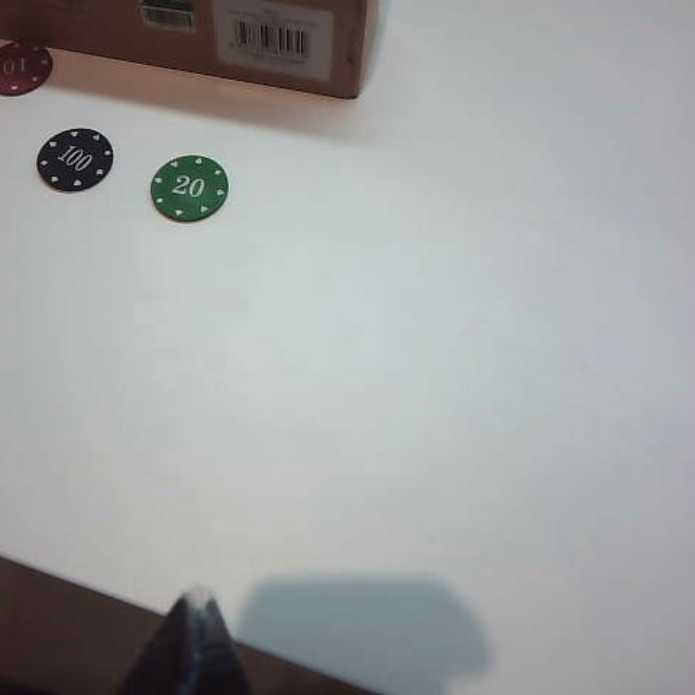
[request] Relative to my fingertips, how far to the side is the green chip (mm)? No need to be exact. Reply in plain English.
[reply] 30 millimeters to the left to line up with the green chip.
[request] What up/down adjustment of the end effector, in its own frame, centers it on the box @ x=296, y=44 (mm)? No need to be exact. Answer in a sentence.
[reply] The TCP, moving up or down in the gripper frame to center on the box @ x=296, y=44, needs to go 38 millimeters up.
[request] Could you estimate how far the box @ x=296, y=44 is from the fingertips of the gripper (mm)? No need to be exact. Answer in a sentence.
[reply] That's about 295 millimeters.
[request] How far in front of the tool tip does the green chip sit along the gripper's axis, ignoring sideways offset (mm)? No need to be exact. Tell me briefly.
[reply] Still 255 millimeters.
